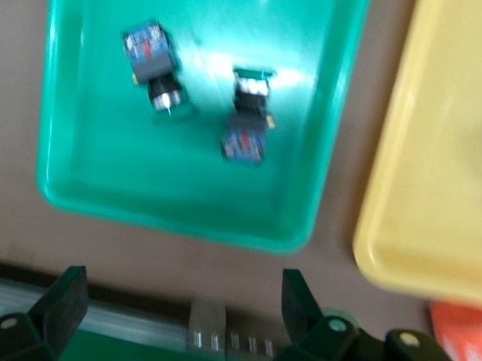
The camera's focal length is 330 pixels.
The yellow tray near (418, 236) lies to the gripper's right.
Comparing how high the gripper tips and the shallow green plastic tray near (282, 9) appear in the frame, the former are lower.
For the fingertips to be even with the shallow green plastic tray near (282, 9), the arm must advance 5 in.
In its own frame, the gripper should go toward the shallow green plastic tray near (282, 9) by 3 in right and 7 in up.
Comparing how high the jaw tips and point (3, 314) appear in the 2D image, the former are higher.
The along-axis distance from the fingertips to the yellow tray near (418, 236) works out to 5 in.
